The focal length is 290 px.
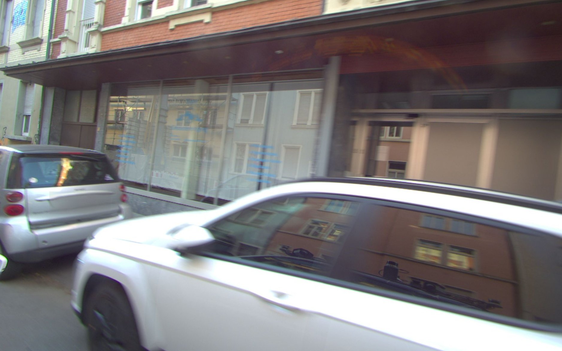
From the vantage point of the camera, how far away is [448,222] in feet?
4.03

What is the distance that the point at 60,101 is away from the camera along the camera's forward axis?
10411mm

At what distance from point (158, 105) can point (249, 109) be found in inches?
96.6

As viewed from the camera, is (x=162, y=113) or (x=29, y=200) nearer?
(x=29, y=200)

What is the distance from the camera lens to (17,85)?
38.3 ft

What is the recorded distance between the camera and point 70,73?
7934 mm

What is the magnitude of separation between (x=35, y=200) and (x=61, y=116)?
28.7 ft

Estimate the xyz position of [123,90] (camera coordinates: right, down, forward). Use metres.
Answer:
(-4.75, -2.47, 9.03)

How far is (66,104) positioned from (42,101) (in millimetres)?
779

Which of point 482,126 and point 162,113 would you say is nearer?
point 482,126

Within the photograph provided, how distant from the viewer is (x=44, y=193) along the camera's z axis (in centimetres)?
358

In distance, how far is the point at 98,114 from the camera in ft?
28.5

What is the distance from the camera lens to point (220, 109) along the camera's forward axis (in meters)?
7.17

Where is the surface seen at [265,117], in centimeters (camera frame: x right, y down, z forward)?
(-35, -123, 651)

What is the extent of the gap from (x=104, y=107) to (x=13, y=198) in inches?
237

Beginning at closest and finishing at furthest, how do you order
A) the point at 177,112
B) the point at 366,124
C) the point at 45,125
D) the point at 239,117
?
the point at 366,124
the point at 239,117
the point at 177,112
the point at 45,125

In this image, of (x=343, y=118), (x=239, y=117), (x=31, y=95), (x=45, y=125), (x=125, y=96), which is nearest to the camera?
(x=343, y=118)

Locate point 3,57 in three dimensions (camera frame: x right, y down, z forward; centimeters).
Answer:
(-1163, -475, 1262)

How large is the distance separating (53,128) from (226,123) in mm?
7708

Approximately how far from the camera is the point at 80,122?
9.95 metres

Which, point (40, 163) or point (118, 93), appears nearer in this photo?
point (40, 163)

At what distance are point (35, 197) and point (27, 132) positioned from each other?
11.2m

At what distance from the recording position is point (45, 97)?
10452mm
